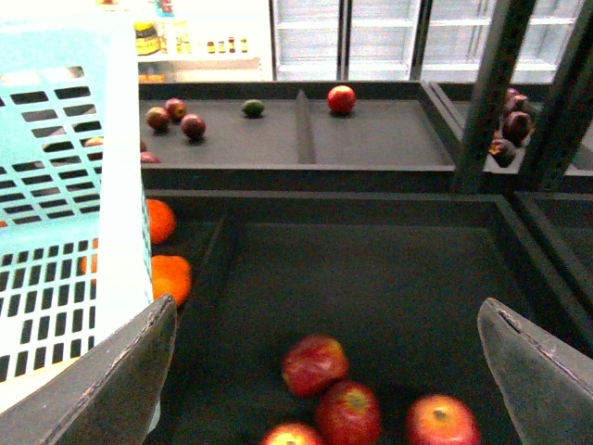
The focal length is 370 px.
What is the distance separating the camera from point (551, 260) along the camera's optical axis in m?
0.651

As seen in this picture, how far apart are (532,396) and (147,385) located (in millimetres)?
85

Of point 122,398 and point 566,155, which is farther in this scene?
point 566,155

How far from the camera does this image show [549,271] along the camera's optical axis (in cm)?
62.0

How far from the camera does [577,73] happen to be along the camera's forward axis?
25.18 inches

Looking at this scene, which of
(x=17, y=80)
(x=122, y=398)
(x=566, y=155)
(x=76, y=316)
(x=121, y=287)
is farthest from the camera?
(x=566, y=155)

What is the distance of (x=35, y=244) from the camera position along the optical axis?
0.383 meters

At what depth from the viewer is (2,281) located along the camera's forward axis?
14.26 inches

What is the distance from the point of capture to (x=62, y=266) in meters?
0.374

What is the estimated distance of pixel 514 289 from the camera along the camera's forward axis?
0.667m

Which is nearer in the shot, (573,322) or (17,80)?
(17,80)

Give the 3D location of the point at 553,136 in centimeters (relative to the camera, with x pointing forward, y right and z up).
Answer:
(72.7, 51.2, 17.9)

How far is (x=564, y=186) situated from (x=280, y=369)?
2.486 feet

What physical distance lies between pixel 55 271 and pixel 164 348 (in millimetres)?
352

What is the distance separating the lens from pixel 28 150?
312mm

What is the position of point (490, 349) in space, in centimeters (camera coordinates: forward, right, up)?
(9.3, 4.9, -3.1)

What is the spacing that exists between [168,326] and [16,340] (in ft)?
1.079
